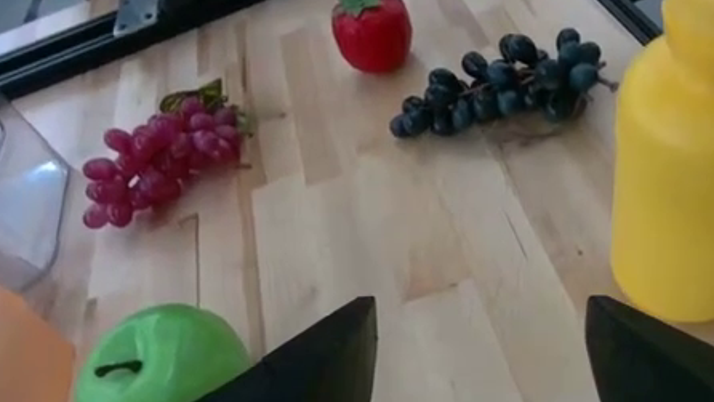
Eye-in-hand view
the red strawberry relative to gripper: Left by 6.1 cm, up by 6.1 cm, forward by 33.0 cm
TCP approach offset of the dark grapes: 27.2 cm
left or right from the jaws to the dark grapes: Right
